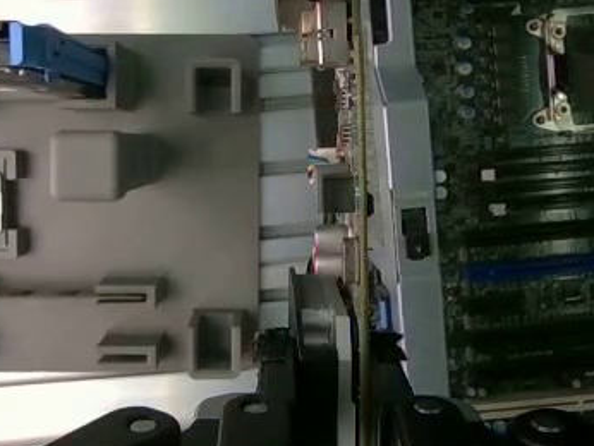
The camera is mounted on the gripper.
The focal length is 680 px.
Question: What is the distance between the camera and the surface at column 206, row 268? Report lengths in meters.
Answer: roughly 0.421 meters

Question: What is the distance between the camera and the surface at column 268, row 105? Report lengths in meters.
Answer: roughly 0.415 meters

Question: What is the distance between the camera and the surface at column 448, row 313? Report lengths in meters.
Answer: roughly 0.415 meters

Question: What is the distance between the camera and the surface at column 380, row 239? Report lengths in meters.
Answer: roughly 0.292 meters

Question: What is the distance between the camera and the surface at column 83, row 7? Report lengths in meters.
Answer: roughly 0.405 meters

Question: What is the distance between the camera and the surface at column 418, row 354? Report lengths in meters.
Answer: roughly 0.261 meters

